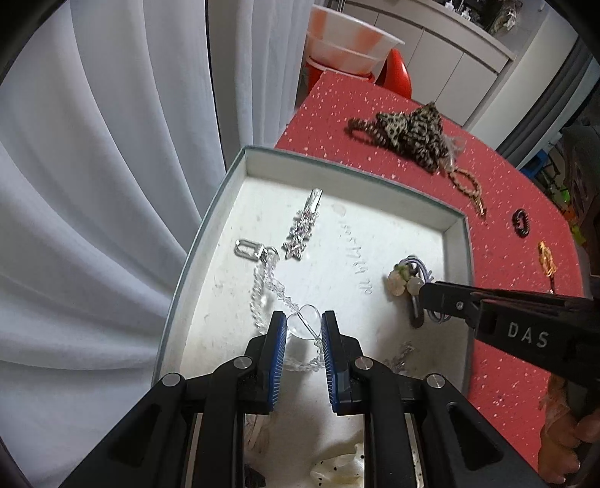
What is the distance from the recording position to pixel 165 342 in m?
0.114

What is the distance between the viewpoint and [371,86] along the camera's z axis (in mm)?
334

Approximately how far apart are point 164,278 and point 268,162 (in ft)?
1.116

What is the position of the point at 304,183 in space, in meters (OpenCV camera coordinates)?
(0.004, -0.053, 0.201)

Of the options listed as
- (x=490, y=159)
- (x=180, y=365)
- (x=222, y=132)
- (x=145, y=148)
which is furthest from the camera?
(x=222, y=132)

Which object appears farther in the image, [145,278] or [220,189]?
[145,278]

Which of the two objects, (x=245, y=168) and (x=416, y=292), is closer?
(x=416, y=292)

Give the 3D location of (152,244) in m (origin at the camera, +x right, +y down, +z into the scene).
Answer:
(-0.223, -0.002, 0.306)

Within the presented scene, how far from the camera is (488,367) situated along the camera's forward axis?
156 millimetres

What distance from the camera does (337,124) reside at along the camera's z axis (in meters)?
0.263

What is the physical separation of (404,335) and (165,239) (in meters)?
0.342

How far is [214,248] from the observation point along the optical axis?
17.2cm

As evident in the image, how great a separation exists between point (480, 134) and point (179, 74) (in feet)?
5.970

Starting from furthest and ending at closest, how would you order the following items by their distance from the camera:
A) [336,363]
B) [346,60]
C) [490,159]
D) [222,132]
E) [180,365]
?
[346,60] > [222,132] > [490,159] > [180,365] > [336,363]

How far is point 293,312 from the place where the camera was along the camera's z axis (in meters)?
0.157

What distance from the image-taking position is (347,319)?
0.529 ft

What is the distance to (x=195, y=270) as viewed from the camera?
144 millimetres

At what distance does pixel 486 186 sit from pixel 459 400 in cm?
35.6

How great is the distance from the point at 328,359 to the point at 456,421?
0.174 feet

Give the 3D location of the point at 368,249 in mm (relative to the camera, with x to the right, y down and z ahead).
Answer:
(56, 4, 187)

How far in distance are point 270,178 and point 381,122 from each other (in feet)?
0.501

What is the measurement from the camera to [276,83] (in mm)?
608

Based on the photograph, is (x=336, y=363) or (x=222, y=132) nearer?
(x=336, y=363)
